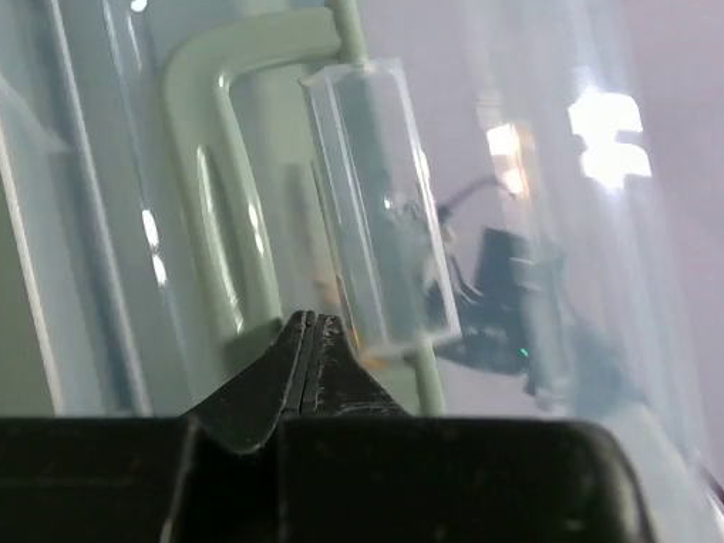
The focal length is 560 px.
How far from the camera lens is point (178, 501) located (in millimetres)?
36

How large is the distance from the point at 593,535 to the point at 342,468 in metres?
0.014

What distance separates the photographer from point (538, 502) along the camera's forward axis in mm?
32

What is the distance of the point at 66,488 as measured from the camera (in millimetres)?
31

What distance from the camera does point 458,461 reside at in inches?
1.30

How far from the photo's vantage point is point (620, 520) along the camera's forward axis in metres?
0.031

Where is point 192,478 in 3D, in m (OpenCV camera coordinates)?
(-0.012, 0.015, 0.039)

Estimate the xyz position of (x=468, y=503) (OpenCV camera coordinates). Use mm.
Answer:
(6, 13, 32)

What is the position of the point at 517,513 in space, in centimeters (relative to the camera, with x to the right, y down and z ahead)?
(0.9, 1.3, 3.1)

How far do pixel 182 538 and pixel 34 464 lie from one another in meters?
0.011

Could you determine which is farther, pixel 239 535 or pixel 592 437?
pixel 239 535

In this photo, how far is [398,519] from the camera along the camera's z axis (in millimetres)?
31

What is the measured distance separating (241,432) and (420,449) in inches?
1.75

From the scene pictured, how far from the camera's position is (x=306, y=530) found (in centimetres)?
3.0

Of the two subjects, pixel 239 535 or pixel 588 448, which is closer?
pixel 588 448

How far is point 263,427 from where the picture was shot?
0.075 m

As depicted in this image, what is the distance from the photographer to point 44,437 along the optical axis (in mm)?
33

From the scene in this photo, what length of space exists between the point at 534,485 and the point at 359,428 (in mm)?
11
